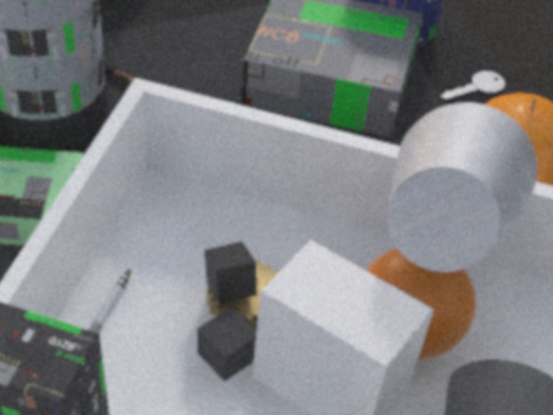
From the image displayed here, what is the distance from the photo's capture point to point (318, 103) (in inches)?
29.59

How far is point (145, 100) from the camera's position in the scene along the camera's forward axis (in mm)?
668

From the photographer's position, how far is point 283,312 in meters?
0.533

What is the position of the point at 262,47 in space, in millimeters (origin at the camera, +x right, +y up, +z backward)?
(-11, 120, -751)

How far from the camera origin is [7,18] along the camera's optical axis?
627mm

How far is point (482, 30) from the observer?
134.6 cm

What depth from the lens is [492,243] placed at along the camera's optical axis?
531 mm

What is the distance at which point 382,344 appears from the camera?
516mm

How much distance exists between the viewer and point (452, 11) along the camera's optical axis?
87.2cm

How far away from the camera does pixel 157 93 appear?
0.662m
